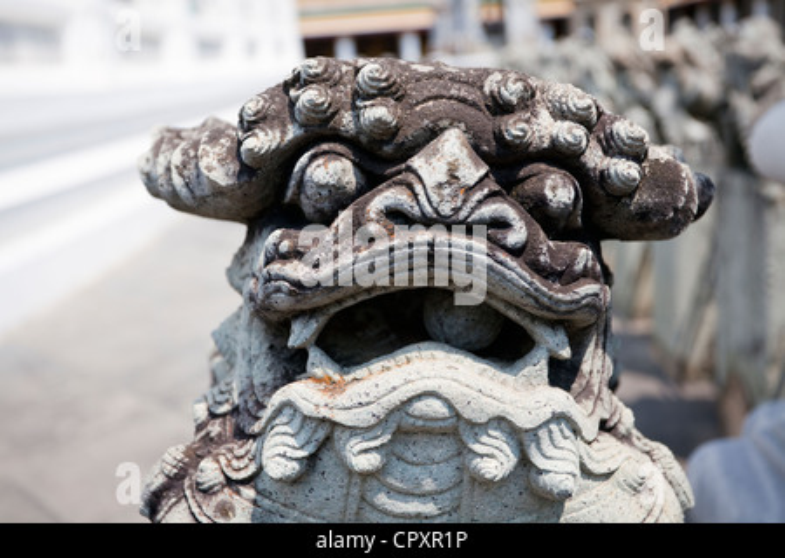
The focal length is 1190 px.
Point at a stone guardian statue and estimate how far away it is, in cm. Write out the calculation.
Location: (417, 304)
Edges: (145, 492), (663, 147)
Apparent size = √((663 − 145)² + (492 − 147)²) = 622 px
Physical size ≈ 38.0 cm
Distance from the camera = focal length × physical size ÷ apparent size = 1190 × 38.0 ÷ 622 = 72.7 cm
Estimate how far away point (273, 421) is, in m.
0.740
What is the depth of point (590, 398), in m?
0.765
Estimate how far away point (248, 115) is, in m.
0.724
